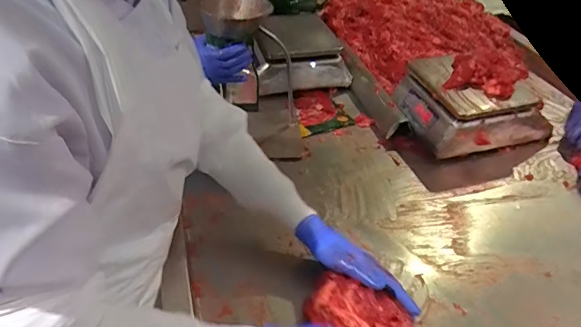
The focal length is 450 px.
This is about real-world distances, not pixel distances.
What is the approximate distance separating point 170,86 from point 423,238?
0.472 m

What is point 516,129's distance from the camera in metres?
0.912

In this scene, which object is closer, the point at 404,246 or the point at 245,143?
the point at 245,143

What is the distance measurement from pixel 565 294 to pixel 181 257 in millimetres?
580

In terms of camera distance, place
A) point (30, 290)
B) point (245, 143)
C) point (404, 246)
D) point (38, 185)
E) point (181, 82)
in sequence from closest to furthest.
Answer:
1. point (38, 185)
2. point (30, 290)
3. point (181, 82)
4. point (245, 143)
5. point (404, 246)

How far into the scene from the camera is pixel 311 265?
72.5cm

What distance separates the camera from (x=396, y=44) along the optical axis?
1.190 metres

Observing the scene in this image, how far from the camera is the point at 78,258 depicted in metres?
0.380

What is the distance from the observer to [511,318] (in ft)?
2.154

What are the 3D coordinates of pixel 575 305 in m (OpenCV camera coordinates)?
(0.428, 0.212, 0.675)

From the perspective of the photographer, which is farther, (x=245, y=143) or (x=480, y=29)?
(x=480, y=29)

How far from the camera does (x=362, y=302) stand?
1.932ft

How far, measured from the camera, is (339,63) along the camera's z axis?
3.459 ft

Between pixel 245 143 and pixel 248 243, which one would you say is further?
pixel 248 243

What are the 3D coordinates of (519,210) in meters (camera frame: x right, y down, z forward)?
(0.411, 0.084, 0.806)

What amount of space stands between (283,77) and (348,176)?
1.022 ft

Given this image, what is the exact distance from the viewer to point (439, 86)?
3.004 ft

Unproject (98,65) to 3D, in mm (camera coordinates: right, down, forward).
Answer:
(-163, -83, 379)

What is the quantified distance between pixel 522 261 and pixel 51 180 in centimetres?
69.6

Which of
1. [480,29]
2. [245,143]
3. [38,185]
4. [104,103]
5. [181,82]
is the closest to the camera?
[38,185]

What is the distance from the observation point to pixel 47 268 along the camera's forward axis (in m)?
0.342

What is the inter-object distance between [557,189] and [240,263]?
60.6cm

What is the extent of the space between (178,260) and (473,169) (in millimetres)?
610
